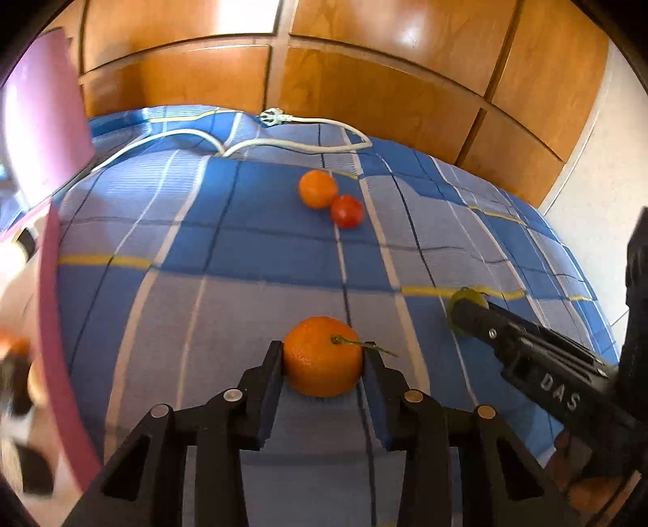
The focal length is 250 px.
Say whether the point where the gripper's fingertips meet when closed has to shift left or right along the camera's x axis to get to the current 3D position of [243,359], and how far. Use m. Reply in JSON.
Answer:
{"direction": "left", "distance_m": 0.041}

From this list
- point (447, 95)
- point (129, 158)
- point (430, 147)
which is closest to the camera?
point (129, 158)

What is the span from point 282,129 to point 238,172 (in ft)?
0.478

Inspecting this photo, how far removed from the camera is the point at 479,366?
14.6 cm

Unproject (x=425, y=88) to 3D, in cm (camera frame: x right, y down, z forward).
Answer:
(17.6, -33.1, 30.0)

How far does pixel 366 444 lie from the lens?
0.339 ft

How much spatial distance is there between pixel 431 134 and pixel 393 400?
1.544 feet

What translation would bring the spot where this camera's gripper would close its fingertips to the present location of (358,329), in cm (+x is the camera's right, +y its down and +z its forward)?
(2.3, -0.6, 1.8)

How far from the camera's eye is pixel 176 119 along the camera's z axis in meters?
0.283

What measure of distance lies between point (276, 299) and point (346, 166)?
20.4 cm

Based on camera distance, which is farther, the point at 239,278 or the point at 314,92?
the point at 314,92

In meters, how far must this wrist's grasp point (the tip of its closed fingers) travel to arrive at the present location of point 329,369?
0.031

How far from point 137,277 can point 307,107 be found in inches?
13.97

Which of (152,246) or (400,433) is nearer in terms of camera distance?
(400,433)

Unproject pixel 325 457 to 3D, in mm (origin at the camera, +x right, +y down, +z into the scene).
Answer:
(2, 82, 96)

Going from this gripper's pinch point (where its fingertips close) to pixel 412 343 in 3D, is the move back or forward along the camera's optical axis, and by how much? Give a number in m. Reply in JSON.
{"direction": "forward", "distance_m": 0.019}

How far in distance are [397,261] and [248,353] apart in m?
0.135

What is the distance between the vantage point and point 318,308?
0.153 meters

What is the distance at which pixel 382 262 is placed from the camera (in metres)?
0.192

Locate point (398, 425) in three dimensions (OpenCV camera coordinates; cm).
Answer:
(2.4, 4.5, 6.6)

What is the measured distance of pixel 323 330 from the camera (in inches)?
4.30

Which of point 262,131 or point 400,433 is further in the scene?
point 262,131

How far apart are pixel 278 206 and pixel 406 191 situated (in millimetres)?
143

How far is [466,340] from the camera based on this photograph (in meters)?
0.159

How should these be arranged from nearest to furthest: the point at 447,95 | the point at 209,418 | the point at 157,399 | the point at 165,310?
the point at 209,418 → the point at 157,399 → the point at 165,310 → the point at 447,95

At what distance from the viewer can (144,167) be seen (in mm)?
192

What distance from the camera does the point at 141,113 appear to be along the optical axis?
0.249 metres
